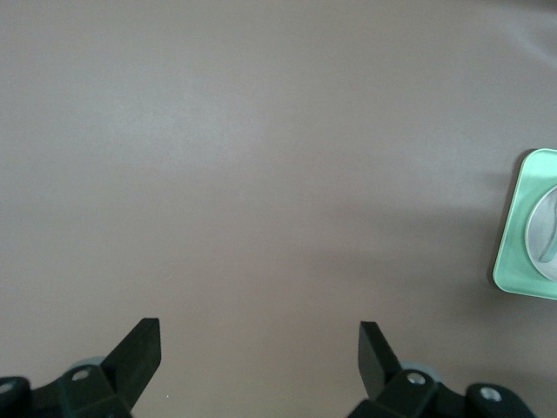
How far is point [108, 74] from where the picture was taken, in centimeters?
It's about 58.6 cm away.
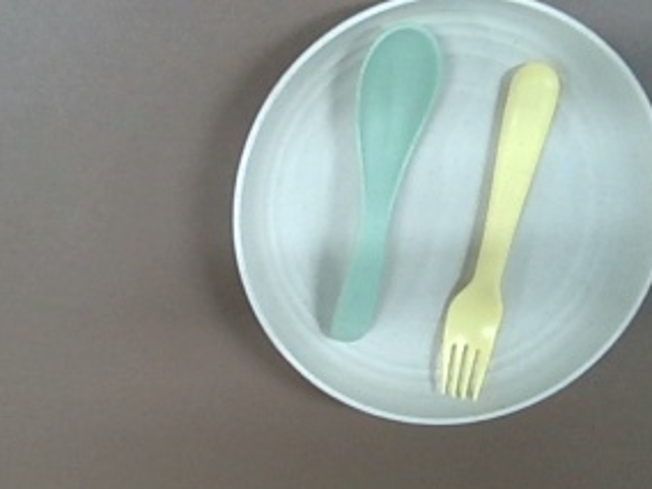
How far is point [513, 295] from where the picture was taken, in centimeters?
It's about 44.1 cm away.
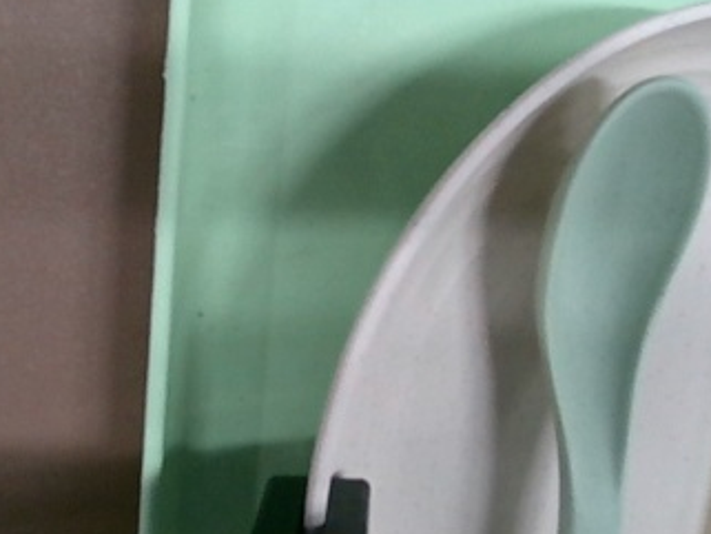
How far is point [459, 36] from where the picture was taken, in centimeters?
It's about 16.7 cm away.
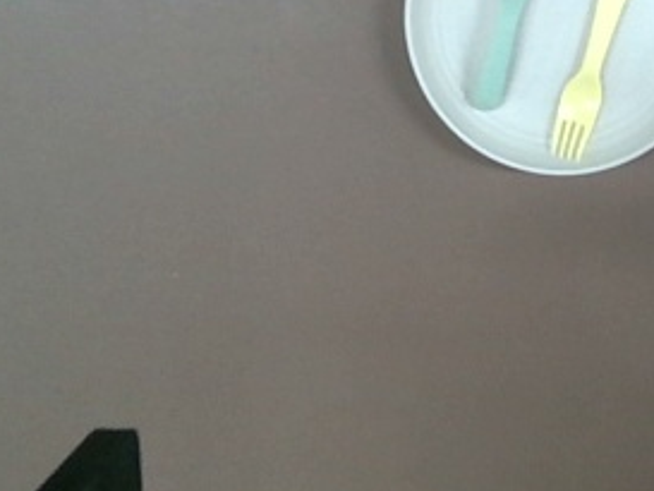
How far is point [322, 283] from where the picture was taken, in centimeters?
It's about 63.6 cm away.
